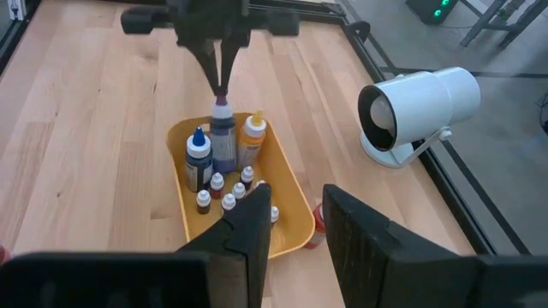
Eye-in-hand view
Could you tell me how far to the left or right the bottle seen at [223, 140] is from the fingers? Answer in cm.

7.4 to the left

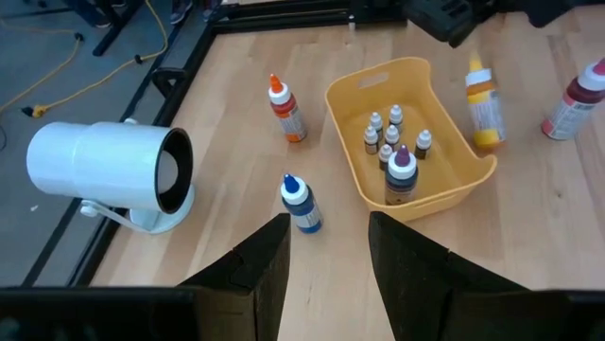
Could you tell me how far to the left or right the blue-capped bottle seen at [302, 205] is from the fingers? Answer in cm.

1.5 to the left

